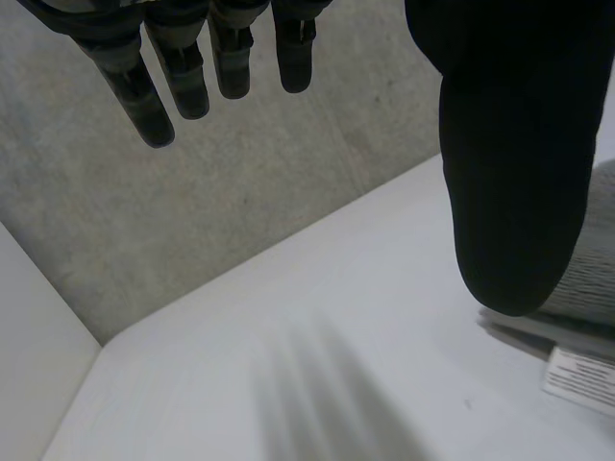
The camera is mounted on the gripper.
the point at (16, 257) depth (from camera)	58.9 cm.
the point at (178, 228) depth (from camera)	67.4 cm.
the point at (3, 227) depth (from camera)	59.9 cm.
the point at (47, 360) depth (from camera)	52.9 cm.
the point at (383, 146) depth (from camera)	73.3 cm.
